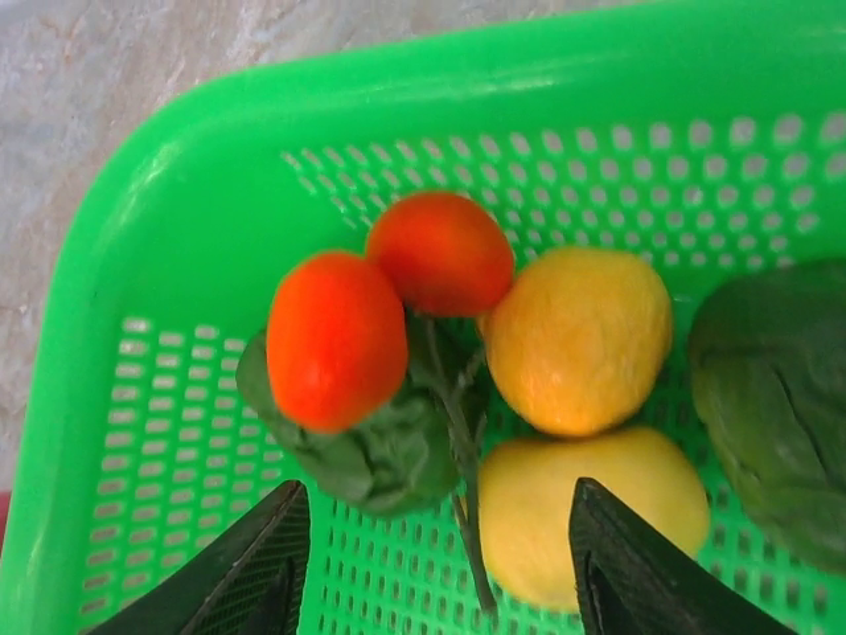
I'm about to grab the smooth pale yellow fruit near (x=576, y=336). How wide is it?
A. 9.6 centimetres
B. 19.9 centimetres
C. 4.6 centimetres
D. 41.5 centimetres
C.
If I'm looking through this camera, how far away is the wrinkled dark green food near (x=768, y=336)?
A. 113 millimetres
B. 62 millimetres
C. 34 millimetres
A.
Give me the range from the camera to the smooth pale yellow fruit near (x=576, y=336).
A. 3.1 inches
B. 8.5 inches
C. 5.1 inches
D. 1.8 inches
C.
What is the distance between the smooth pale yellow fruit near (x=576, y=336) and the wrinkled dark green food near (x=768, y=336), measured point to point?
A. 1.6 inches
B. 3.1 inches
A.
